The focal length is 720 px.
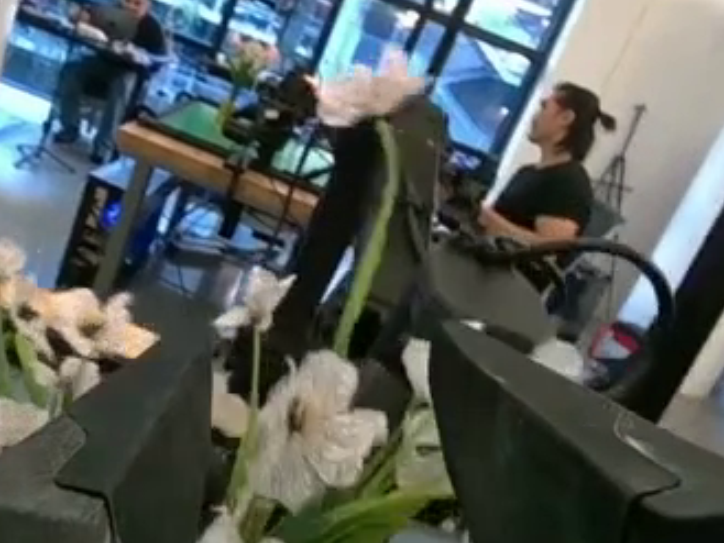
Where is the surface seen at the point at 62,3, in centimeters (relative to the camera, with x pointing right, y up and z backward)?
(-183.8, 165.1, -408.0)

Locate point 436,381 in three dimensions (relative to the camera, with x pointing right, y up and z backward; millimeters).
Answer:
(10, -16, -107)

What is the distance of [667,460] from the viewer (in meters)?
0.070

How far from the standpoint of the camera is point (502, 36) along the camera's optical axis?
14.791ft

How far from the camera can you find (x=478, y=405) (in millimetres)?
91

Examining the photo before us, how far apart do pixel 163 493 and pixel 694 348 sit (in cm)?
75.1

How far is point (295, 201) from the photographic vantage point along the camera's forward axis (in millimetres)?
2042

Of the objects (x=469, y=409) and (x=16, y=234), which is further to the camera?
(x=16, y=234)

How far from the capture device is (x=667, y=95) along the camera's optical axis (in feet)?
15.098

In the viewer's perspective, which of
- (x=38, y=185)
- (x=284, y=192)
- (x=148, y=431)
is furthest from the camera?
(x=38, y=185)

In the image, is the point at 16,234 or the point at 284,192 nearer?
the point at 284,192

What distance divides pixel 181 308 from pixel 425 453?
259.0 cm

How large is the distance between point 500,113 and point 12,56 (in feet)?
10.252

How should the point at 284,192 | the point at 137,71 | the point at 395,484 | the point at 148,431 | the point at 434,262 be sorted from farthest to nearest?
the point at 137,71
the point at 284,192
the point at 434,262
the point at 395,484
the point at 148,431

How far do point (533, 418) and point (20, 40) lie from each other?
4857mm

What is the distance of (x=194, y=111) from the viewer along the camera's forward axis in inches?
96.49

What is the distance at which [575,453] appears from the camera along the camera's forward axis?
0.071m

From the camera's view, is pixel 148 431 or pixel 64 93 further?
pixel 64 93

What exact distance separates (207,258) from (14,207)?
1.063 m

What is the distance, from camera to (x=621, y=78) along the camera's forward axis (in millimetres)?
4561

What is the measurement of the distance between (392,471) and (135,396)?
193 millimetres

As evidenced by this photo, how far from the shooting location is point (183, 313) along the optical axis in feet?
8.949

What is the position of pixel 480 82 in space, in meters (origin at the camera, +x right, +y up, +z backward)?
(0.721, 1.189, -4.562)
